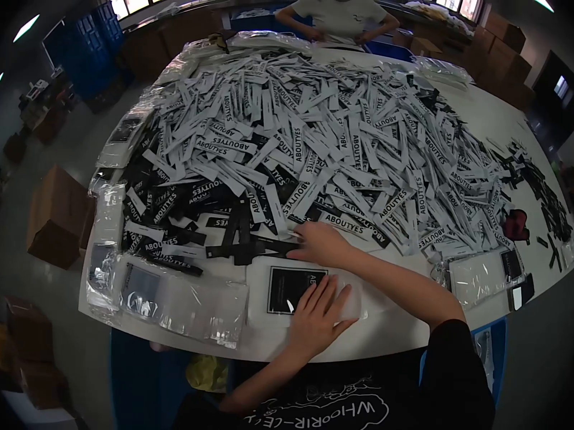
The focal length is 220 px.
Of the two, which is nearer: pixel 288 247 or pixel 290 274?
pixel 290 274

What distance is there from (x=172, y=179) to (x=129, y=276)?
240 millimetres

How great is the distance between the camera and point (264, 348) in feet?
1.133

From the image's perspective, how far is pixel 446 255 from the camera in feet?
1.283

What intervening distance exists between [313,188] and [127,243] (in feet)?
1.475

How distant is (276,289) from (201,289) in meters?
0.135

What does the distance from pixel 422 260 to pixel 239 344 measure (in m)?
0.411

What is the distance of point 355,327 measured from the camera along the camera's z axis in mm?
349

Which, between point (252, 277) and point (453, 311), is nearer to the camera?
point (453, 311)

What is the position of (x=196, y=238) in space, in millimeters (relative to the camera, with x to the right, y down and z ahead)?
(-189, 50, 430)

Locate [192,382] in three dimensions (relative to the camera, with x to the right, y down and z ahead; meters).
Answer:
(-0.348, 0.620, 0.578)

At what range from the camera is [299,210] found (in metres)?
0.454

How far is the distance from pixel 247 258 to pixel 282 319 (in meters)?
0.133

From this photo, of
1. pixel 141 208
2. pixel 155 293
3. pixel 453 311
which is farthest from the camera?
pixel 141 208

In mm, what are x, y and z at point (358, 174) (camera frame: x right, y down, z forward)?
(149, -85, 442)

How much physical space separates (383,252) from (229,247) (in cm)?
32.1

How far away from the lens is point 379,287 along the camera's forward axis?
305mm

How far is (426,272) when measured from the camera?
0.402 metres

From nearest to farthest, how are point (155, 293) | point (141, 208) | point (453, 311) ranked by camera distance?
point (453, 311), point (155, 293), point (141, 208)

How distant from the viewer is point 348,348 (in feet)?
1.115

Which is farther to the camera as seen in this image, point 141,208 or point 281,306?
point 141,208

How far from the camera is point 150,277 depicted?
1.171 ft

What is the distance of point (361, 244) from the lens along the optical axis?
0.444 m
